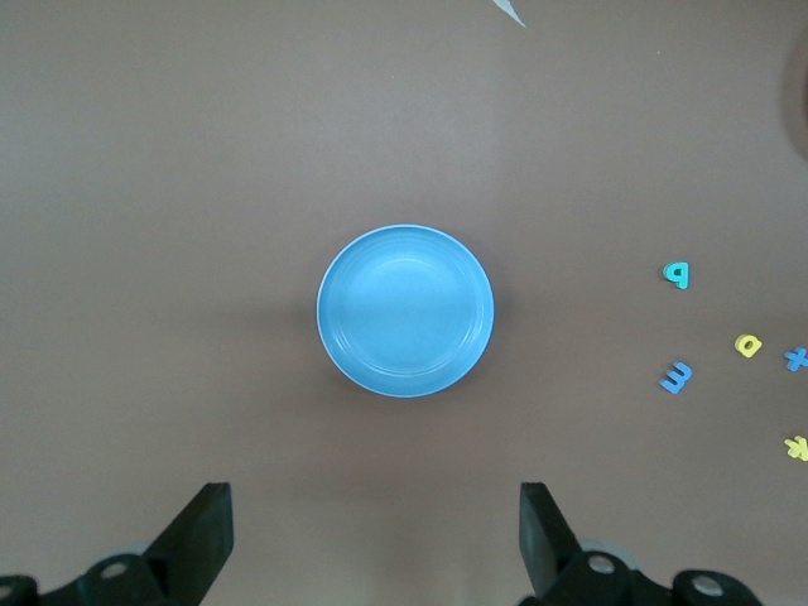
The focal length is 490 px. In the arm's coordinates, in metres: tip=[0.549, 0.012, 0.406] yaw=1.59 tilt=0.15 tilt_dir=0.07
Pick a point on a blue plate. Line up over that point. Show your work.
Blue plate: at (405, 299)
Going straight down, the gripper lands at: (395, 280)
Offset right in the image: about 0.011 m
Offset up in the image: about -0.023 m
Image right, in the arm's axes = (cos(yaw), sin(yaw)) = (cos(1.59), sin(1.59)) = (-0.019, 1.000)
Image up, in the arm's axes = (-sin(yaw), cos(yaw)) = (-1.000, -0.019)
Move = offset right * image right + offset up * image up = 0.011 * (-0.019, 1.000) + (-0.023) * (-1.000, -0.019) = (0.023, 0.011) m
Goal = tip + move = (0.549, 0.012) + (0.023, 0.011) = (0.572, 0.023) m
Distance to move = sqrt(0.023^2 + 0.011^2) = 0.025 m
Already lined up (within 0.02 m)? 0.025 >= 0.02, so no
